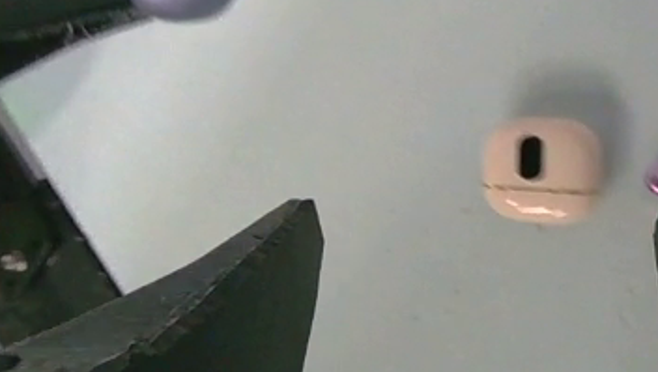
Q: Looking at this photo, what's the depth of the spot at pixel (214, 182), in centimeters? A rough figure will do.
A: The camera sees the spot at pixel (214, 182) at a depth of 48 cm.
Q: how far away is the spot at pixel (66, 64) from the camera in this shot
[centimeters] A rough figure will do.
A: Along the camera's viewing axis, the spot at pixel (66, 64) is 55 cm out.
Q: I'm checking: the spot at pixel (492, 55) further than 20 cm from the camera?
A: Yes.
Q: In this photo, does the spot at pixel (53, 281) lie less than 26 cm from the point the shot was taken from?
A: No.
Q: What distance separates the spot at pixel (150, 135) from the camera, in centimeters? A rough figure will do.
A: The spot at pixel (150, 135) appears at a camera distance of 51 cm.
